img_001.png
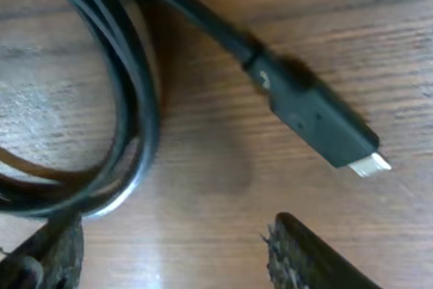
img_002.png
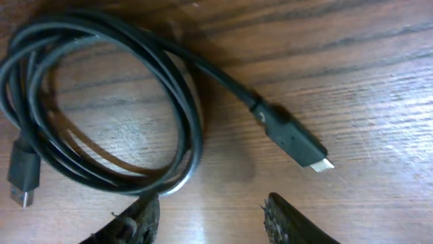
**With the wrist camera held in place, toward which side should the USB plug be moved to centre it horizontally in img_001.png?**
Left

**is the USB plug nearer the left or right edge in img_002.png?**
Right

